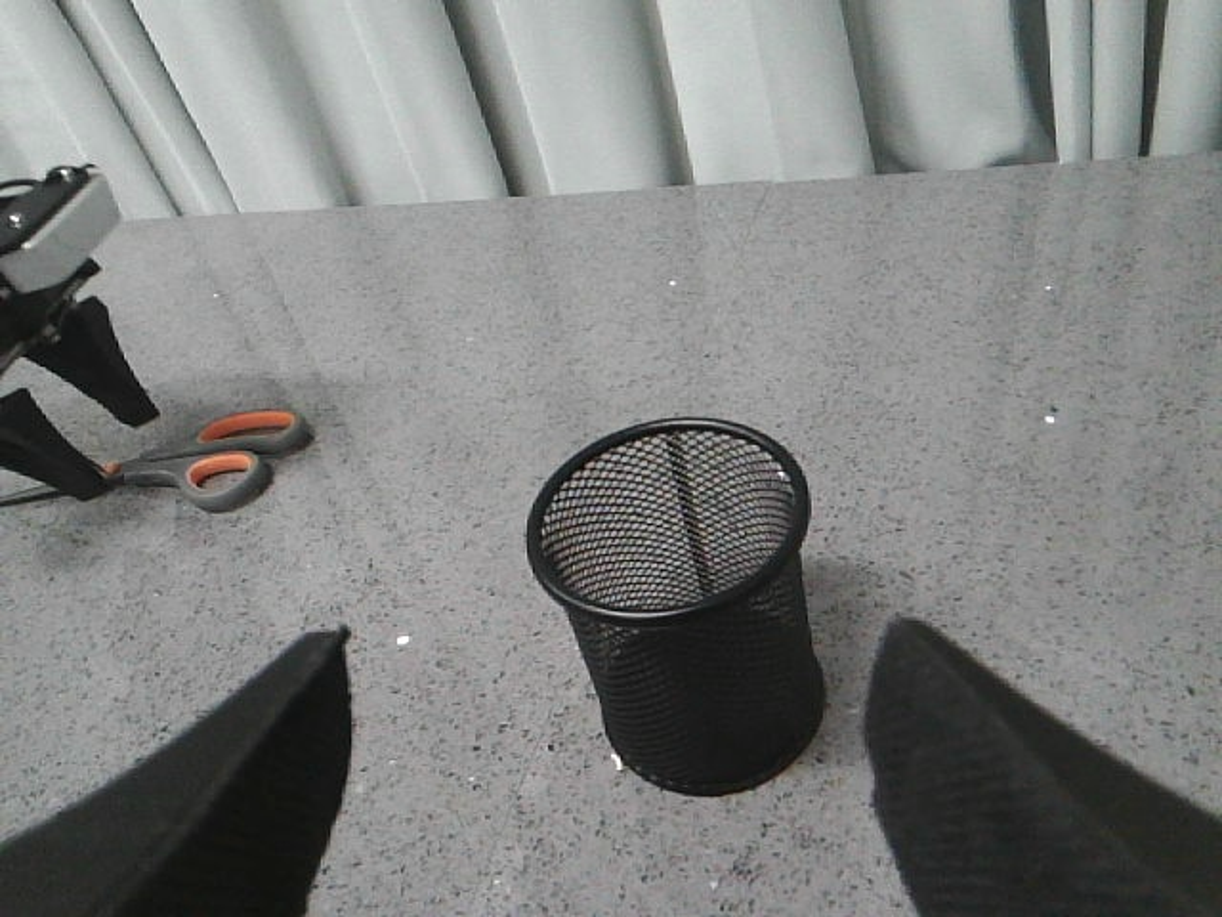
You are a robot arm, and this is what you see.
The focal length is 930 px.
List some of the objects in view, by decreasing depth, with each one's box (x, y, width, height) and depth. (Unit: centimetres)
- scissors: [0, 409, 313, 103], 52.3 cm
- black mesh pen holder: [527, 418, 298, 377], 34.4 cm

